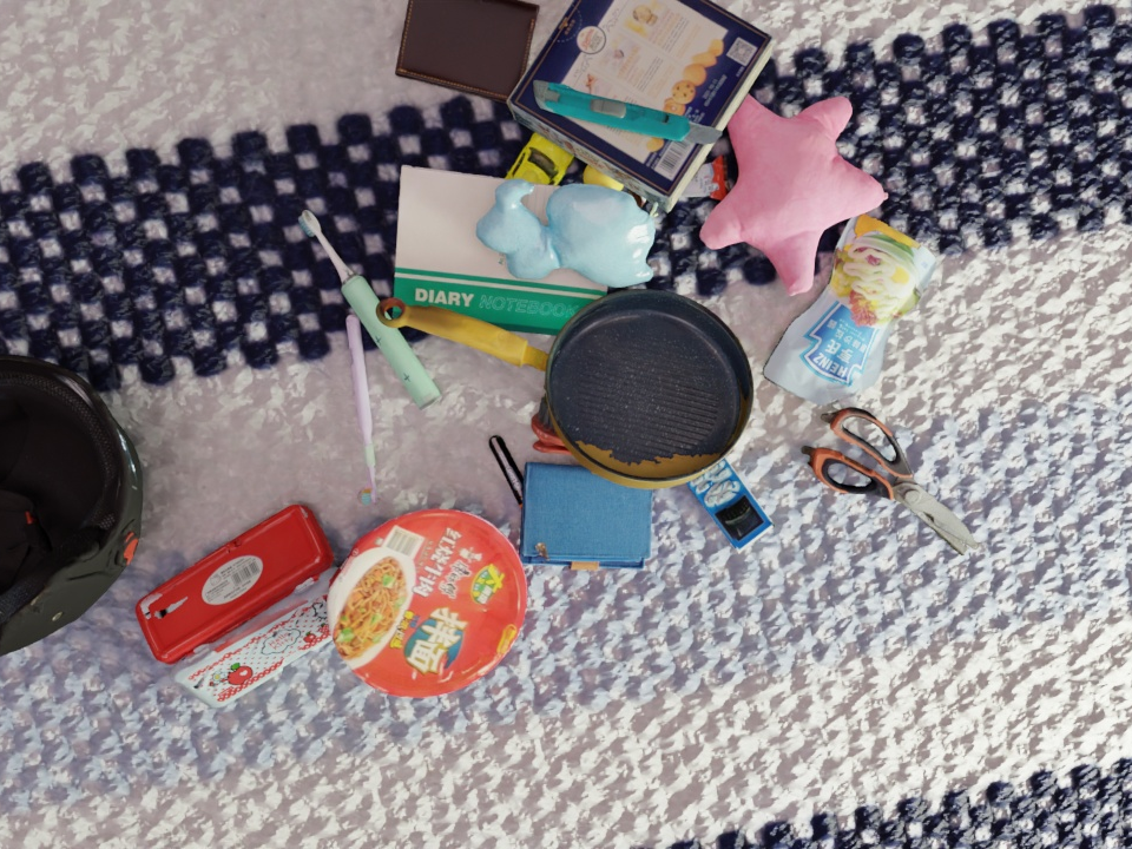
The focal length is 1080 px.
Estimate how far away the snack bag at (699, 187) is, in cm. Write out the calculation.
Edge pixels: (623, 190), (729, 156)
Actual size: about 11.0 cm
Size in the image = sqrt((729 - 623)^2 + (190 - 156)^2) = 111 px
Depth = focal length * actual size / size in the image = 1080 * 11.0 / 111 = 107.0 cm
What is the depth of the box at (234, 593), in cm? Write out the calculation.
Edge pixels: (153, 655), (330, 545)
Actual size: about 20.6 cm
Size in the image = sqrt((330 - 153)^2 + (655 - 545)^2) = 208 px
Depth = focal length * actual size / size in the image = 1080 * 20.6 / 208 = 107.0 cm
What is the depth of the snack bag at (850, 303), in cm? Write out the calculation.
Edge pixels: (901, 232), (804, 399)
Actual size: about 19.4 cm
Size in the image = sqrt((901 - 804)^2 + (399 - 232)^2) = 193 px
Depth = focal length * actual size / size in the image = 1080 * 19.4 / 193 = 108.6 cm
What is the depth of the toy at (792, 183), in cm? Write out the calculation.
Edge pixels: (804, 109), (803, 293)
Actual size: about 17.8 cm
Size in the image = sqrt((804 - 803)^2 + (293 - 109)^2) = 184 px
Depth = focal length * actual size / size in the image = 1080 * 17.8 / 184 = 104.5 cm
